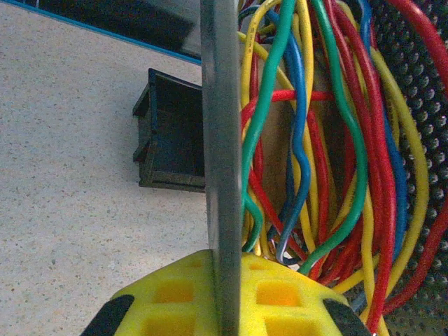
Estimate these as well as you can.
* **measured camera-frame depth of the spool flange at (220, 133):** 1.9 inches
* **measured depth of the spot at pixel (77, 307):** 11.6 inches
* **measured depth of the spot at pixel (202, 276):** 2.9 inches
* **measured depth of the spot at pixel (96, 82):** 17.7 inches
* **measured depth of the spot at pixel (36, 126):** 14.2 inches
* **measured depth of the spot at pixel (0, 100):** 13.8 inches
